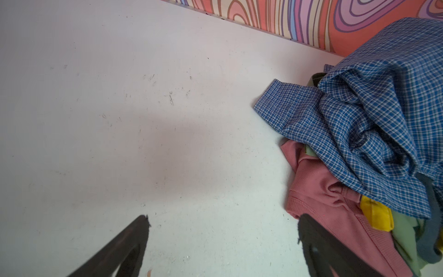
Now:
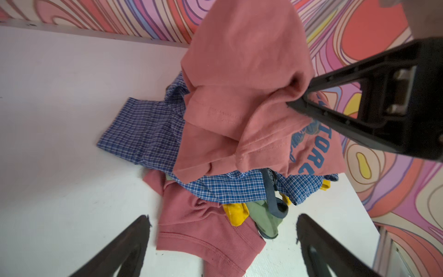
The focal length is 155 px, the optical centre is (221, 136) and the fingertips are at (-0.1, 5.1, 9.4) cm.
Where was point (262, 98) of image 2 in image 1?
out of view
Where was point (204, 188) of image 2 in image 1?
[352, 173]
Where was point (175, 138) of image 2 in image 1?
[324, 117]
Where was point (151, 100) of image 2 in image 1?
[295, 84]
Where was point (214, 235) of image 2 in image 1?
[342, 229]
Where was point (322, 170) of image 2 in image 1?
out of view
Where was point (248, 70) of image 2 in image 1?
out of view
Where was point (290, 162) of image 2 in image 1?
out of view
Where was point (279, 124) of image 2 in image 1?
out of view
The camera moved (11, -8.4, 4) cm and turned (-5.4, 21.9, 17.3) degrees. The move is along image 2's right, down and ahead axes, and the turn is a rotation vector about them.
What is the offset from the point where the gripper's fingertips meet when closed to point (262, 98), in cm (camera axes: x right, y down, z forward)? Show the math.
Same point in image 1: out of view, so can't triangulate
Depth by eye: about 13.3 cm
Right of the camera: about 3.5 cm
Down from the camera: about -3.1 cm
From the fingertips = (right, down, depth) - fingertips = (3.5, -3.1, 13.3) - (-0.1, 5.1, 9.4) = (3.6, -8.2, 3.9) cm
Between the fingers? no
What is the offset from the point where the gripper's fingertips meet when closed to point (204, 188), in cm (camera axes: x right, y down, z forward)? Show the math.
Same point in image 1: (352, 173)
Lens distortion: small
Corrected for the turn = (352, 173) rotated by (5.4, -21.9, -17.3) degrees = (274, 128)
Parallax in x = 274 - 204 = 70 px
Pixels from centre = 274 - 221 = 53 px
Depth = (focal length * move right - pixels from centre * move ahead) / parallax = (155 * 11 - 53 * 4) / 70 = (1705 - 212) / 70 = 1493 / 70 = 21.3 cm
Right of the camera: about -2.3 cm
Down from the camera: about 6.6 cm
From the fingertips = (right, down, depth) - fingertips = (-2.3, 6.6, 21.3) - (-0.1, 5.1, 9.4) = (-2.2, 1.5, 11.9) cm
Between the fingers? no
